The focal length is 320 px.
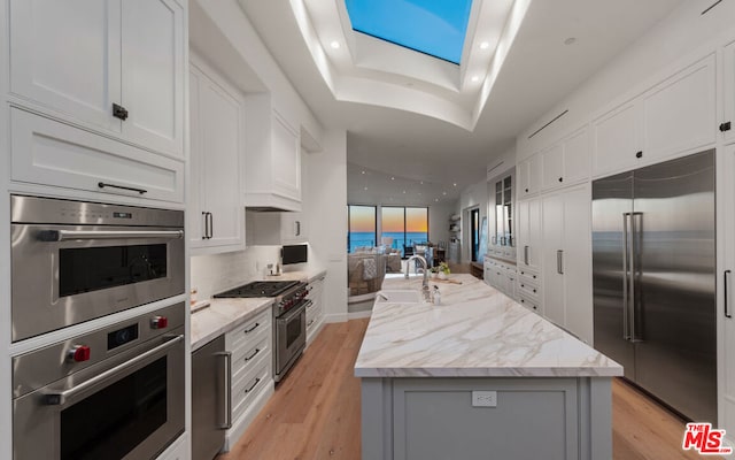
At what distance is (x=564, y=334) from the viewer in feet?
5.22

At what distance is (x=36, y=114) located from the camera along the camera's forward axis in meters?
0.86

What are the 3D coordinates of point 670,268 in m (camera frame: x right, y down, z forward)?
(2.19, 0.28, 2.29)

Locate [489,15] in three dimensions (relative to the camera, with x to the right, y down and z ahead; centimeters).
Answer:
(110, -193, 285)

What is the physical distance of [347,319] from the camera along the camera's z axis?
4.95 m

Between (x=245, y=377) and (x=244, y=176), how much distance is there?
1.60m

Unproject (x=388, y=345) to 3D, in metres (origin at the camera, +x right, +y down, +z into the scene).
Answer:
(0.10, 0.54, 1.48)

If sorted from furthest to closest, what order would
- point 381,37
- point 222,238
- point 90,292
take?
point 381,37 → point 222,238 → point 90,292

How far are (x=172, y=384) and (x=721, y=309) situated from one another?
3.08m

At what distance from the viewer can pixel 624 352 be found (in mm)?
2787

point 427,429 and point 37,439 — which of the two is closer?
point 37,439

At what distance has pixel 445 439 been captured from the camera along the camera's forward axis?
4.28ft

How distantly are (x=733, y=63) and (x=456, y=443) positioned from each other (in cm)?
264

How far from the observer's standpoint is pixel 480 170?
827cm

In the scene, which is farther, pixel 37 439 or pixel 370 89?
pixel 370 89

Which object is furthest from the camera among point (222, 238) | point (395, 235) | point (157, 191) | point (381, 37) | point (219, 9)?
point (395, 235)

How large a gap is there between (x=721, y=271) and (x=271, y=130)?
336cm

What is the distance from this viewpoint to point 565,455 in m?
1.28

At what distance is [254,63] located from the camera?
247 cm

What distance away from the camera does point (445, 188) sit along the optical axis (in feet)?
37.7

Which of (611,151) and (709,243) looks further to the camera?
(611,151)

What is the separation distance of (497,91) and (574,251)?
2000 mm

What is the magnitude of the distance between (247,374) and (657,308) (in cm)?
314
